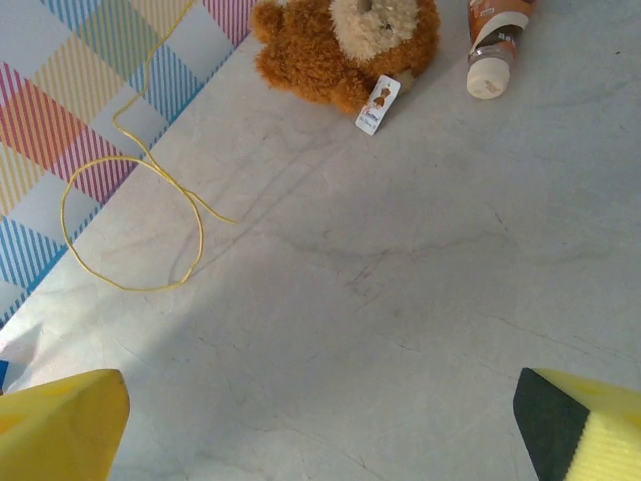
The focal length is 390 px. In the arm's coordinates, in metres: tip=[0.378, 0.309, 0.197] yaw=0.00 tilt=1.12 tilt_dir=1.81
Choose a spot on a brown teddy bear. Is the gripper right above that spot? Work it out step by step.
Brown teddy bear: at (328, 52)
Going straight down, the gripper lands at: (459, 460)
Gap right in the image ≈ -0.042 m
Gap up in the image ≈ 0.345 m
Image right, in the arm's axes = (cos(yaw), sin(yaw)) = (cos(0.00), sin(0.00)) = (1.000, 0.000)
Image up, in the arm's axes = (-sin(yaw), cos(yaw)) = (0.000, 1.000)
Move = gap right × image right + gap up × image up = -0.042 × (1.000, 0.000) + 0.345 × (0.000, 1.000) = (-0.042, 0.345) m
Goal = tip + move = (0.378, 0.309) + (-0.042, 0.345) = (0.336, 0.654) m
Distance to move = √((-0.042)² + 0.345²) = 0.348 m
Lined up (within 0.02 m)? 0.348 ≥ 0.02, so no
